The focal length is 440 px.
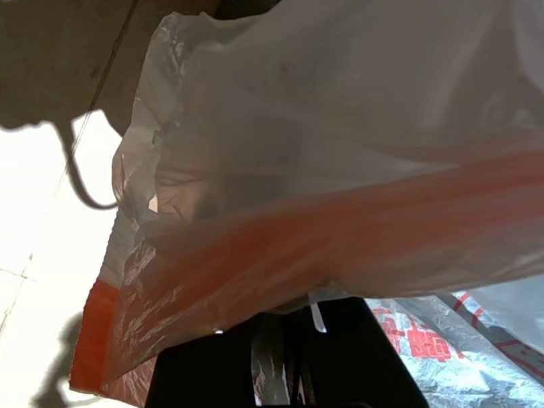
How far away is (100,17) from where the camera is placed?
0.990 ft

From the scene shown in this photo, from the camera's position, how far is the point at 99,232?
368mm

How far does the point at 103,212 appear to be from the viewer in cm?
36.2

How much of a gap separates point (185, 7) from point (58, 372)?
36.7 centimetres

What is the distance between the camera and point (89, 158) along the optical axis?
1.113ft

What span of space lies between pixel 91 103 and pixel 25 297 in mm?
192

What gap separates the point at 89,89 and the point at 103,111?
0.019m

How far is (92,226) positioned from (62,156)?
0.219ft

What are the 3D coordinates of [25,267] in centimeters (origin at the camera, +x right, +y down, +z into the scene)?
(-21.9, 5.6, 36.1)

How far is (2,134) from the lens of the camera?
0.312 metres

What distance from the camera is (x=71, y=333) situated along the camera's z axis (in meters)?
0.410

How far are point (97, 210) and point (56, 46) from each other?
5.24 inches

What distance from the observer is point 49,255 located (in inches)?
14.28

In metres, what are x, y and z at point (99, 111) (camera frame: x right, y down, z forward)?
(-0.134, -0.072, 0.327)

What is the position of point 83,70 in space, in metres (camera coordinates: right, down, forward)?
(-0.140, -0.100, 0.312)

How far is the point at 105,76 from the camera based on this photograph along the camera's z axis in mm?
318

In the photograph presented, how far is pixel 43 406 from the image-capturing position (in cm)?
43.0
